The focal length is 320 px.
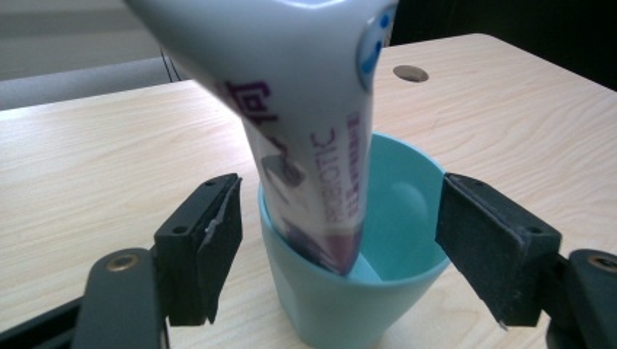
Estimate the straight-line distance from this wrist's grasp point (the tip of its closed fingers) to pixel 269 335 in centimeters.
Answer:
11.8

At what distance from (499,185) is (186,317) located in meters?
0.300

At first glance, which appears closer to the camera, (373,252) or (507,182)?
(373,252)

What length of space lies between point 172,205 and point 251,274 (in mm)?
87

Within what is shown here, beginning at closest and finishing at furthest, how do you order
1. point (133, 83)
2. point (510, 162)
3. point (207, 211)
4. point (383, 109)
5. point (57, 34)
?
point (207, 211) < point (510, 162) < point (383, 109) < point (57, 34) < point (133, 83)

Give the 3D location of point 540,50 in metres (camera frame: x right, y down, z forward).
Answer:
(0.682, -0.362, 0.912)

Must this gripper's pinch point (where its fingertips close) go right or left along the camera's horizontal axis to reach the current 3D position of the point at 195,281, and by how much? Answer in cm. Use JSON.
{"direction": "left", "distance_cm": 3.5}

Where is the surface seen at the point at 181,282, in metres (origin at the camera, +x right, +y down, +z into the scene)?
(-0.027, 0.024, 0.068)

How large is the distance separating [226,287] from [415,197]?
0.426 ft

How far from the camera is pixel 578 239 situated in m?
0.249

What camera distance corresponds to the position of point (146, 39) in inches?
47.64

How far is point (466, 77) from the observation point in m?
0.444

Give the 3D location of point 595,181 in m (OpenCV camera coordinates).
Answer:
(0.280, 0.007, 0.303)

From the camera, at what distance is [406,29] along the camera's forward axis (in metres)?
1.277

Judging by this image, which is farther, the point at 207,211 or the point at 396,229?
the point at 396,229

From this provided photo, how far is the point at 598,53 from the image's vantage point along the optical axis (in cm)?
81.2

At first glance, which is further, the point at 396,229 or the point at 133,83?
the point at 133,83

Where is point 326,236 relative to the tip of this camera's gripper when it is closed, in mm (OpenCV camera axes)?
(-6, 9, -33)

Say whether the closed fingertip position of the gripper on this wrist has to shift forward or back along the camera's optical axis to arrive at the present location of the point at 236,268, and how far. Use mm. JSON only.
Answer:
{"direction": "forward", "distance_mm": 99}

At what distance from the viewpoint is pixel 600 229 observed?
0.258 metres

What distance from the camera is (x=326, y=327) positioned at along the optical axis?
144mm

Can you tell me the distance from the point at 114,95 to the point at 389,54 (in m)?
0.377

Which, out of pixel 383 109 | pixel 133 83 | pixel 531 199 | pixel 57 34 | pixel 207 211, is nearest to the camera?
pixel 207 211

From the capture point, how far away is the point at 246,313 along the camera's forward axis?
0.627 ft

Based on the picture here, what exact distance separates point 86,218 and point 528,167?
393 mm

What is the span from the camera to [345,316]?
126 mm

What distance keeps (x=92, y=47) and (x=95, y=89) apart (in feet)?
0.839
